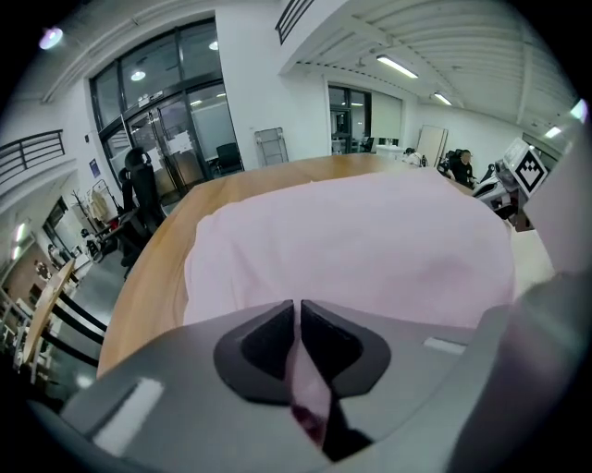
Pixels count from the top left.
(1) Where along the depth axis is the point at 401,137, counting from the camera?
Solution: 3.950 metres
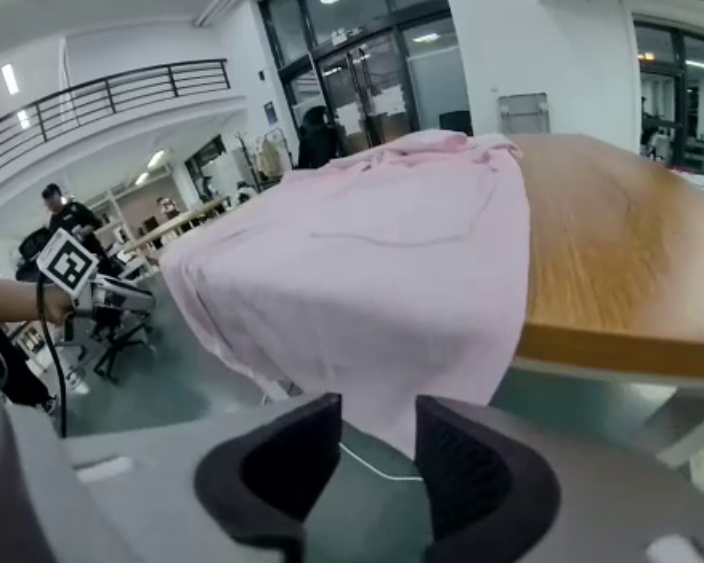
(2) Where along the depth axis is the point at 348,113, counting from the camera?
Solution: 3.987 metres
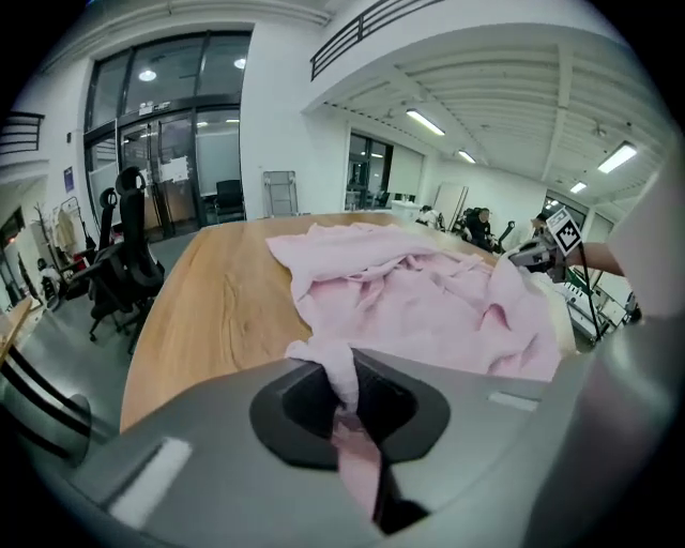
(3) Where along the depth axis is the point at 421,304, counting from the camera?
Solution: 0.229 metres
